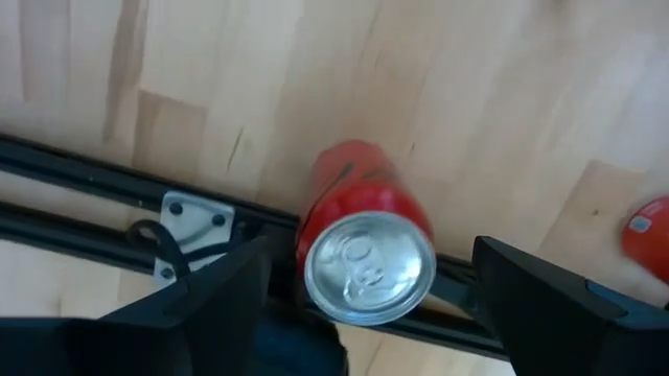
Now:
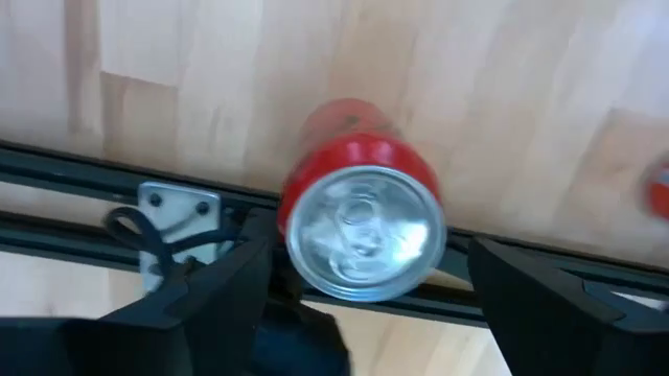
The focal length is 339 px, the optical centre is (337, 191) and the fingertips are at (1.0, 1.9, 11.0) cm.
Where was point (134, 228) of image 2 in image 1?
[154, 238]
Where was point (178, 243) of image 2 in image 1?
[193, 253]
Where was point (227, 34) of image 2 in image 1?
[257, 70]
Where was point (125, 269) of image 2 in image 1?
[137, 271]
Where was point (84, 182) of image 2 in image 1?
[112, 187]
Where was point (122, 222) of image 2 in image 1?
[144, 233]
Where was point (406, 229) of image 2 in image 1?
[403, 265]
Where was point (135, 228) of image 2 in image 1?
[155, 238]
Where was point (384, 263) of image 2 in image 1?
[384, 293]
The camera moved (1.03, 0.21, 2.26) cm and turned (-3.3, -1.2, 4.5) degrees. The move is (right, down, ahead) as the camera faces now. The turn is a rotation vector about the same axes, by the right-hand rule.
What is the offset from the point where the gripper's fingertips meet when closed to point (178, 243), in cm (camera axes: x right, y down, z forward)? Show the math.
Same point in image 1: (193, 253)
Lens distortion: small
Corrected for the turn = (193, 253) rotated by (3.3, 1.2, -4.5) degrees = (207, 243)
Parallax in x = 207 − 178 = 29 px
Pixels from centre = 207 − 337 = -130 px
Depth = (focal length × move right − pixels from centre × move ahead) / parallax = (339 × 1.03 − (-130) × 2.26) / 29 = (349.17 − (-293.8)) / 29 = 642.97 / 29 = 22.2 cm
Right of the camera = (x − centre x) × depth / focal length = (178 − 337) × 22.2 / 339 = -10.4 cm
Down from the camera = (y − centre y) × depth / focal length = (243 − 191) × 22.2 / 339 = 3.4 cm
Offset = (right, down, depth) − fingertips = (-10.4, 3.4, 22.2) − (1.0, 1.9, 11.0) = (-11.4, 1.5, 11.2) cm
Between the fingers? no
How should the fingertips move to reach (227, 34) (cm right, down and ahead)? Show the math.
Same point in image 1: (257, 70)
Lens distortion: small
Corrected for the turn = (257, 70) rotated by (3.3, 1.2, -4.5) degrees = (253, 55)
Parallax in x = 253 − 227 = 26 px
Pixels from centre = 253 − 337 = -84 px
Depth = (focal length × move right − pixels from centre × move ahead) / parallax = (339 × 1.03 − (-84) × 2.26) / 26 = (349.17 − (-189.84)) / 26 = 539.01 / 26 = 20.7 cm
Right of the camera = (x − centre x) × depth / focal length = (227 − 337) × 20.7 / 339 = -6.7 cm
Down from the camera = (y − centre y) × depth / focal length = (34 − 191) × 20.7 / 339 = -9.6 cm
Offset = (right, down, depth) − fingertips = (-6.7, -9.6, 20.7) − (1.0, 1.9, 11.0) = (-7.7, -11.5, 9.7) cm
Between the fingers? no
